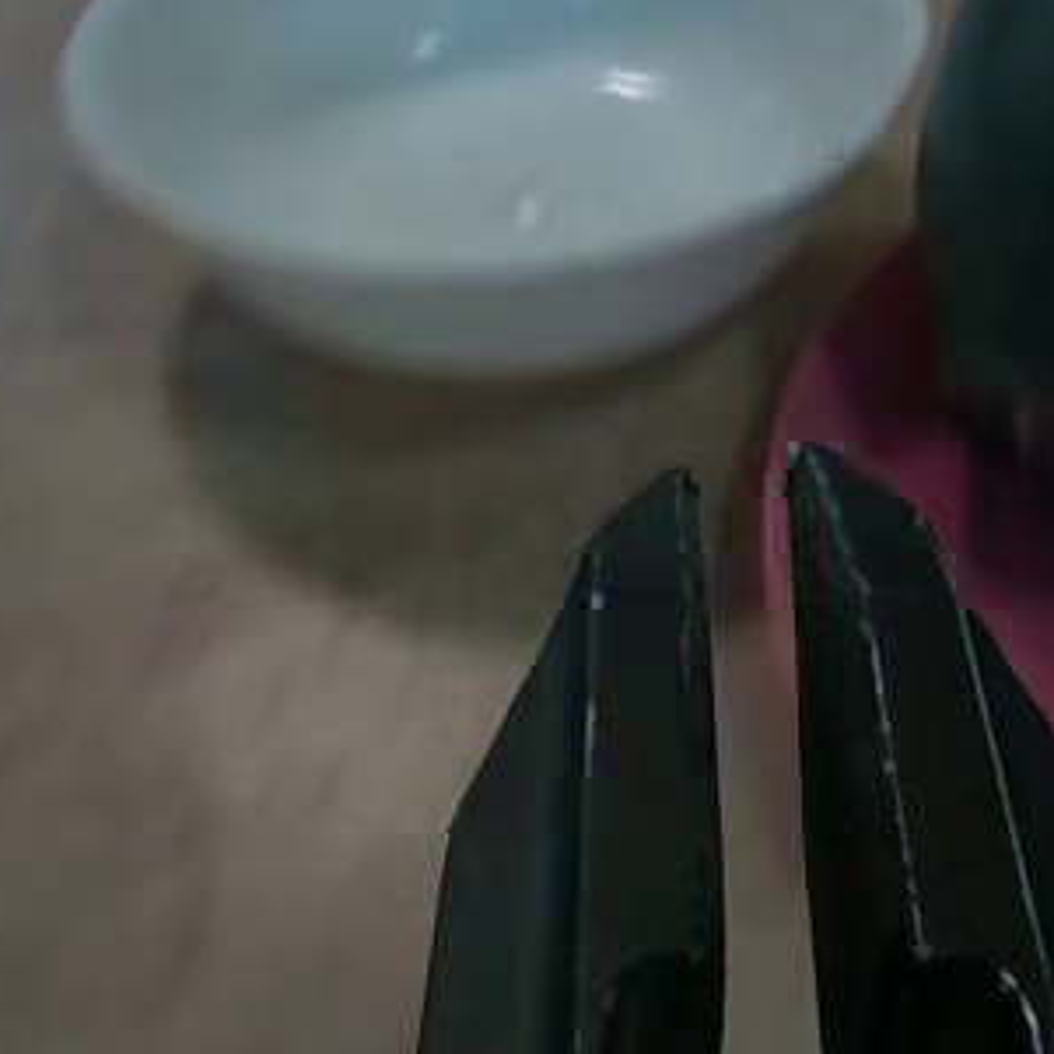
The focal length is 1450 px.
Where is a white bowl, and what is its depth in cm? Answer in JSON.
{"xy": [491, 103], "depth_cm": 30.4}
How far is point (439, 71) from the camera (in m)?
0.306
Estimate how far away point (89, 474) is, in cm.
24.1
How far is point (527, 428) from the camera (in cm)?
24.5
